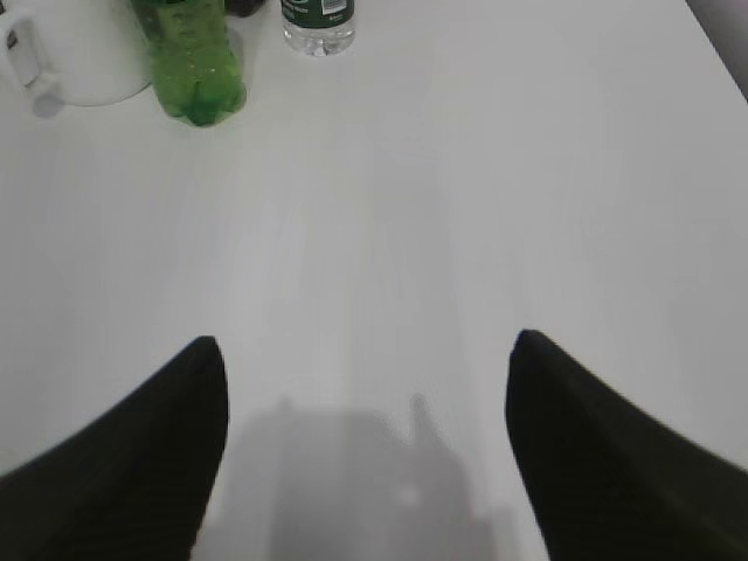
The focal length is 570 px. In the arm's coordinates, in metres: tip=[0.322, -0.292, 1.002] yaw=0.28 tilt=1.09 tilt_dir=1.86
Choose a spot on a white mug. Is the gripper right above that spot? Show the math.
White mug: pixel (70, 53)
Where the gripper would land: (376, 550)
Gap right in the image ≈ -0.189 m
Gap up in the image ≈ 0.285 m
Image right, in the arm's axes = (cos(yaw), sin(yaw)) = (cos(0.28), sin(0.28)) = (0.961, 0.276)
Image up, in the arm's axes = (-sin(yaw), cos(yaw)) = (-0.276, 0.961)
Move = gap right × image right + gap up × image up = -0.189 × (0.961, 0.276) + 0.285 × (-0.276, 0.961) = (-0.260, 0.222) m
New position = tip + move = (0.322, -0.292) + (-0.260, 0.222) = (0.062, -0.070) m
Length of the move = √((-0.260)² + 0.222²) = 0.342 m
Lined up (within 0.02 m)? 0.342 ≥ 0.02, so no
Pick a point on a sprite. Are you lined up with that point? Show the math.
Sprite: pixel (193, 59)
Where the gripper would land: (376, 550)
Gap right in the image ≈ -0.109 m
Gap up in the image ≈ 0.274 m
Image right, in the arm's axes = (cos(yaw), sin(yaw)) = (cos(0.28), sin(0.28)) = (0.961, 0.276)
Image up, in the arm's axes = (-sin(yaw), cos(yaw)) = (-0.276, 0.961)
Move = gap right × image right + gap up × image up = -0.109 × (0.961, 0.276) + 0.274 × (-0.276, 0.961) = (-0.180, 0.233) m
New position = tip + move = (0.322, -0.292) + (-0.180, 0.233) = (0.142, -0.059) m
Length of the move = √((-0.180)² + 0.233²) = 0.294 m
Lined up (within 0.02 m)? 0.294 ≥ 0.02, so no
